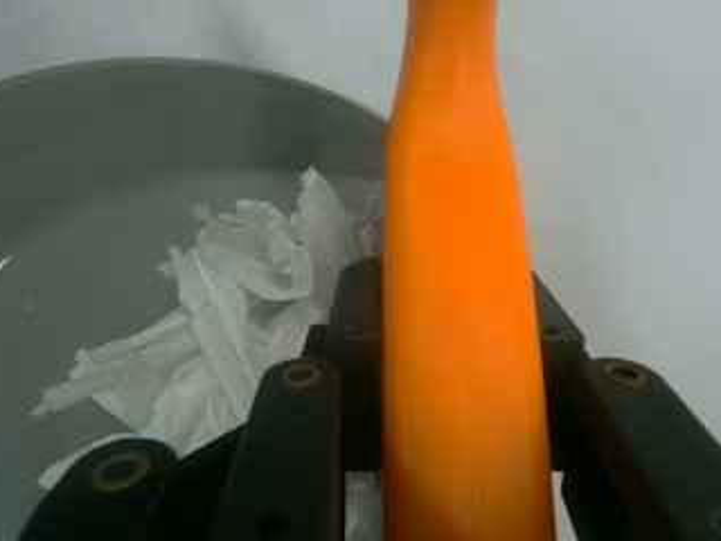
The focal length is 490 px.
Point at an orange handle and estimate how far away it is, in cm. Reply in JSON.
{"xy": [467, 472], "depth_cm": 6.6}
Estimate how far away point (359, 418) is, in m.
0.080
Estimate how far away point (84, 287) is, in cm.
15.0
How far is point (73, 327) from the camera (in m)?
0.145
